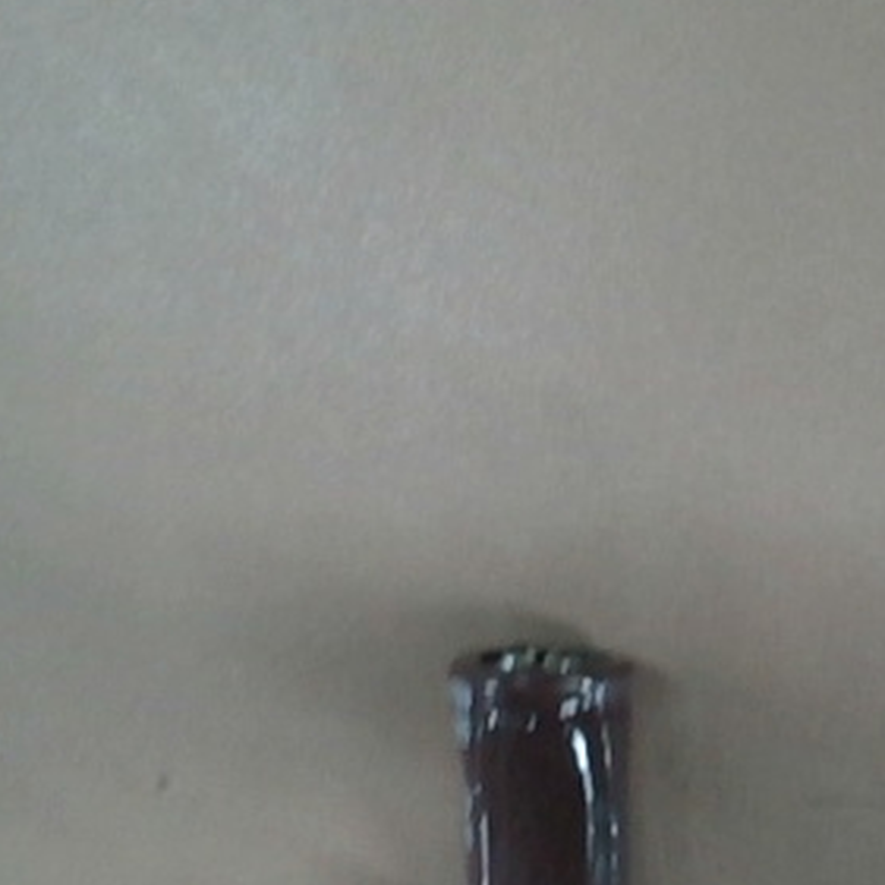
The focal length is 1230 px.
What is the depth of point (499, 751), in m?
0.187
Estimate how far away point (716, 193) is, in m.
0.202
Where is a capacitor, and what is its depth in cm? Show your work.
Position in the image: (543, 851)
Opposite edges: (469, 857), (629, 859)
Apparent span = sqrt((629 - 469)**2 + (859 - 857)**2) = 160 px
Real span ~ 2.6 cm
Depth = focal length * real span / apparent span = 1230 * 2.6 / 160 = 20.0 cm
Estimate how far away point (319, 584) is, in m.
0.208
